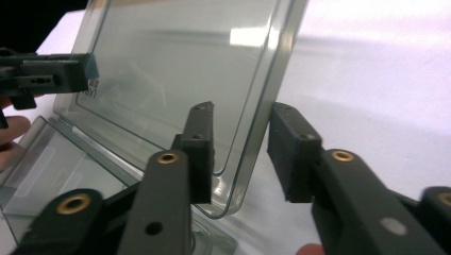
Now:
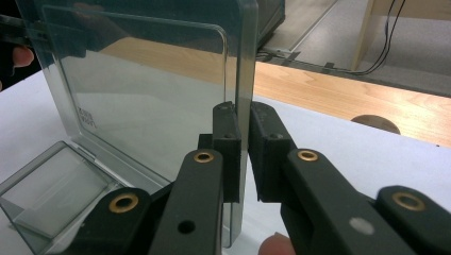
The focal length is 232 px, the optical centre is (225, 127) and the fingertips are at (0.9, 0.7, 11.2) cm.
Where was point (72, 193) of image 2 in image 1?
[62, 170]
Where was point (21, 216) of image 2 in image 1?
[11, 204]
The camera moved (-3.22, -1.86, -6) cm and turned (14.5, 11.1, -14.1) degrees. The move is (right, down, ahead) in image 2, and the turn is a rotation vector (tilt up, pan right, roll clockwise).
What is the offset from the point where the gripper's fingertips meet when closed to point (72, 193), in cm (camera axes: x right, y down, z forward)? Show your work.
Same point in image 1: (62, 170)
Lens distortion: small
With the camera's turn undone = (62, 170) rotated by (-14.5, -11.1, 14.1) degrees = (-48, 189)
Shift in x = -48 − 72 = -120 px
Pixels from centre = -48 − 225 = -273 px
Depth = (focal length × move right − pixels from centre × move ahead) ÷ shift = (232 × (-3.22) − (-273) × (-6)) ÷ (-120) = (-747.04 − 1638) ÷ (-120) = -2385.04 ÷ (-120) = 19.9 cm
Right of the camera ≈ -13.2 cm
Down from the camera ≈ 5.8 cm
Offset = (right, down, depth) − fingertips = (-13.2, 5.8, 19.9) − (0.9, 0.7, 11.2) = (-14.1, 5.1, 8.7) cm
Is that point where the fingertips would close? no
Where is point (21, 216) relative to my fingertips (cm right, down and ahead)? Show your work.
Same point in image 1: (11, 204)
Lens distortion: small
With the camera's turn undone = (11, 204) rotated by (-14.5, -11.1, 14.1) degrees = (-154, 221)
Shift in x = -154 − 21 = -175 px
Pixels from centre = -154 − 225 = -379 px
Depth = (focal length × move right − pixels from centre × move ahead) ÷ shift = (232 × (-3.22) − (-379) × (-6)) ÷ (-175) = (-747.04 − 2274) ÷ (-175) = -3021.04 ÷ (-175) = 17.3 cm
Right of the camera = (x − centre x) × depth ÷ focal length = (21 − 225) × 17.3 ÷ 232 = -15.2 cm
Down from the camera = (y − centre y) × depth ÷ focal length = (216 − 127) × 17.3 ÷ 232 = 6.6 cm
Offset = (right, down, depth) − fingertips = (-15.2, 6.6, 17.3) − (0.9, 0.7, 11.2) = (-16.1, 5.9, 6.1) cm
Is that point where the fingertips would close? no
